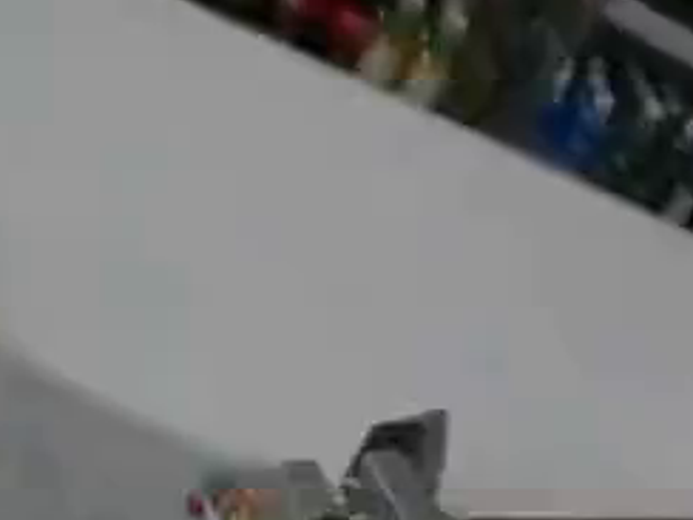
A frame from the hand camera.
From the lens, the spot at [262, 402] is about 13.3 inches away.
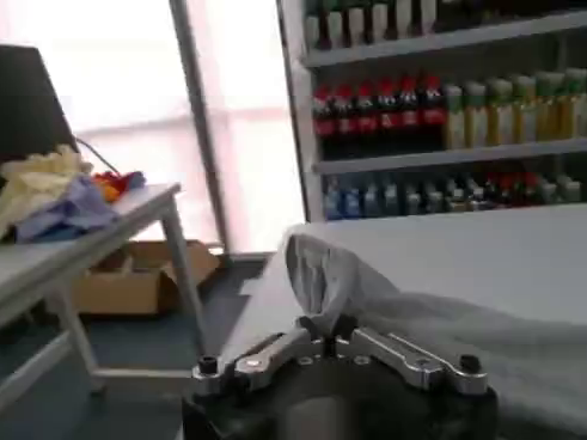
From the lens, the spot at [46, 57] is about 84.2 inches away.
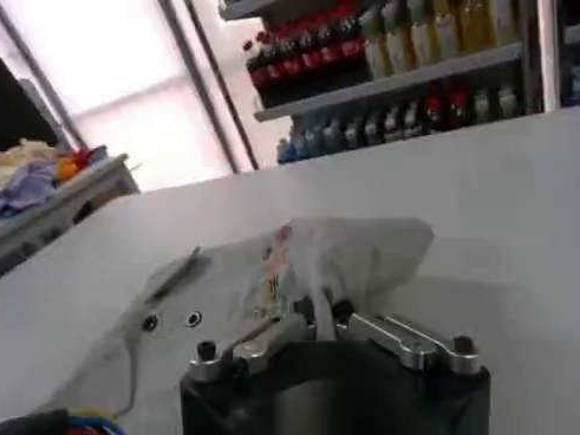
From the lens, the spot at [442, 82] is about 51.1 inches away.
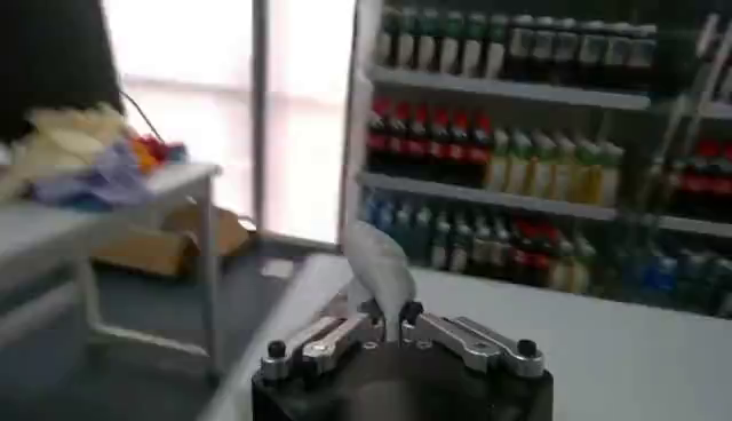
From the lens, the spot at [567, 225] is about 55.6 inches away.
